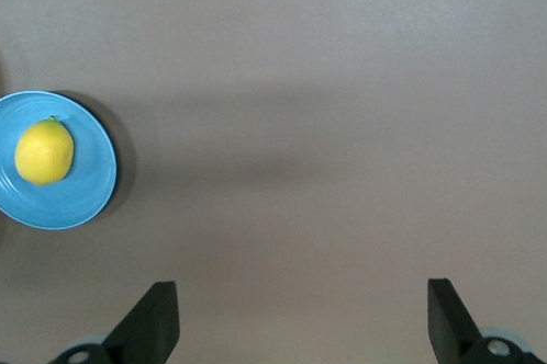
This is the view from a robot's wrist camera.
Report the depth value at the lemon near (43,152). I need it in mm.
Estimated at 535 mm.

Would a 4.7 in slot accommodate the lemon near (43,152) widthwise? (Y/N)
Y.

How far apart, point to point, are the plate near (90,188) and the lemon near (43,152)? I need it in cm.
Somewhere around 8.4 cm.

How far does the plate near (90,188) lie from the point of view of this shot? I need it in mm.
Maybe 595 mm.

